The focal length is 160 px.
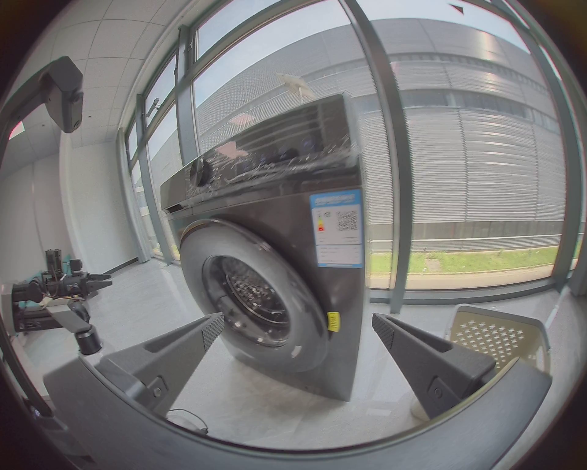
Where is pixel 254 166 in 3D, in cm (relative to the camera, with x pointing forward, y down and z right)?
(22.3, -10.1, -5.9)

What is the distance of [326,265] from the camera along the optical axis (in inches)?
9.30

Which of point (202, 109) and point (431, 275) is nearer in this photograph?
point (431, 275)

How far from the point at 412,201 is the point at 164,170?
2.352 meters

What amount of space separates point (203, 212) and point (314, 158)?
10.74 inches

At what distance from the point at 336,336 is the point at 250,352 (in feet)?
1.263

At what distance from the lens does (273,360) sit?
428mm

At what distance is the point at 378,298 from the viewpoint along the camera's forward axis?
2.738 feet

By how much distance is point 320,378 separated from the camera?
0.375 m

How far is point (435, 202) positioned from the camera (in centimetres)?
58.1

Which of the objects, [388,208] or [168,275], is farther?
[168,275]

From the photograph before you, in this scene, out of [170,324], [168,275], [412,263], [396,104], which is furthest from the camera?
[168,275]

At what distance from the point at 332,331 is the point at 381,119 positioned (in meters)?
0.872

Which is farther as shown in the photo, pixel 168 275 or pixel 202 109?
pixel 168 275

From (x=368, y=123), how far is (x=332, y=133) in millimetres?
696

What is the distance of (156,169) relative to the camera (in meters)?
1.622

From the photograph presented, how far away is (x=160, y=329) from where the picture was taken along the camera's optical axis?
0.826 meters

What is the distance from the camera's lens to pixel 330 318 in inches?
10.58

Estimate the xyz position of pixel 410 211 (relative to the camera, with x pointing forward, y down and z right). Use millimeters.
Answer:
(565, -97, 481)

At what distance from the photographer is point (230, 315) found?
1.561 feet

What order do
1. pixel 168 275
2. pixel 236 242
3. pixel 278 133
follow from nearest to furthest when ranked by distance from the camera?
pixel 278 133
pixel 236 242
pixel 168 275

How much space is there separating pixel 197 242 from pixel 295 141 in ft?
1.073

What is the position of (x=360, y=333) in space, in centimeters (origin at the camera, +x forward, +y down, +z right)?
(25.4, 18.4, 12.3)
